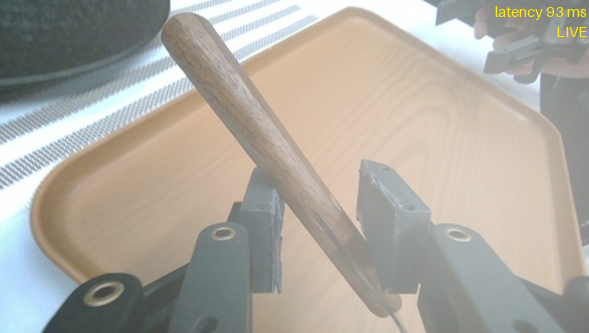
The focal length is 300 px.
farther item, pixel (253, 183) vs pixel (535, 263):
pixel (535, 263)
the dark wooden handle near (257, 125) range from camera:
8.0 cm
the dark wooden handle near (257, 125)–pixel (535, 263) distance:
22.4 cm
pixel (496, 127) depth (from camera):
29.9 cm
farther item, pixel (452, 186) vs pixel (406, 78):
pixel (406, 78)
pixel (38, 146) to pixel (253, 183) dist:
12.8 cm
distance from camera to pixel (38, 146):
14.6 cm
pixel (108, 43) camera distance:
18.1 cm
